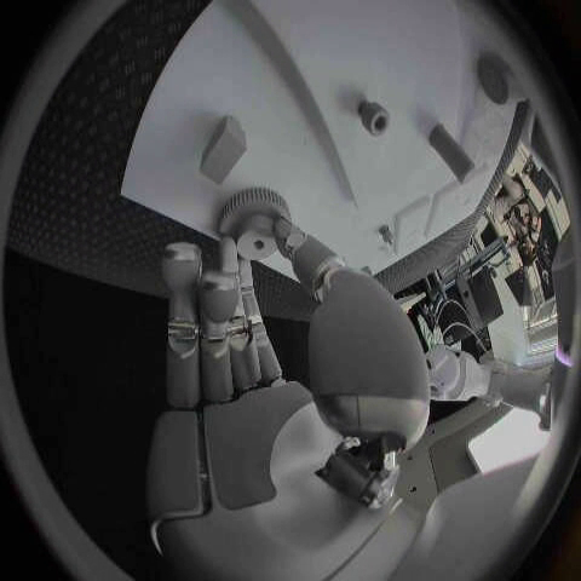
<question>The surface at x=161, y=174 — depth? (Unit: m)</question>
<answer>0.075 m</answer>
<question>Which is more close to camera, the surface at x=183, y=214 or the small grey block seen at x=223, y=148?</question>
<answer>The small grey block seen at x=223, y=148</answer>
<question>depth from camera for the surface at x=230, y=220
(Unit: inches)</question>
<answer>4.3 in</answer>
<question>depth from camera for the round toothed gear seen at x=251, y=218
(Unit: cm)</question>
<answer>11.1 cm</answer>
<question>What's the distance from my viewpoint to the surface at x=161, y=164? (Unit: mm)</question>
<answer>70 mm</answer>
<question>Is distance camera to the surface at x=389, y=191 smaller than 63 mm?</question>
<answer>Nope</answer>
